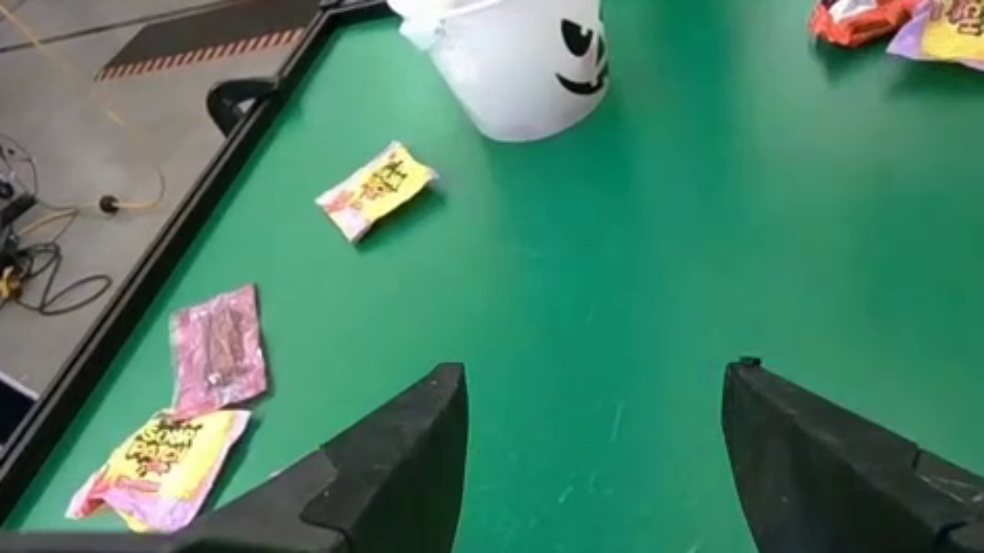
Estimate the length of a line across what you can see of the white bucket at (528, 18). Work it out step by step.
Real size ≈ 12.9 cm
Edge pixels: (403, 28), (599, 13)
Size in the image = √((599 - 403)² + (28 - 13)²) = 197 px
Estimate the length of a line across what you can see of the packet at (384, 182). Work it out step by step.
Real size ≈ 7.3 cm
Edge pixels: (334, 221), (414, 159)
Size in the image = √((414 - 334)² + (221 - 159)²) = 101 px
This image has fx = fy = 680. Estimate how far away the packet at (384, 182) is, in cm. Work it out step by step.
Distance = focal length · real size / size in the image = 680 · 7.3 / 101 = 49.1 cm
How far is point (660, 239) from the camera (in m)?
0.39
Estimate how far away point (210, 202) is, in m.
0.56
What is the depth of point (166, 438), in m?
0.40
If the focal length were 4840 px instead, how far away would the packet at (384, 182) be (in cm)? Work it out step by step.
Distance = focal length · real size / size in the image = 4840 · 7.3 / 101 = 349.8 cm
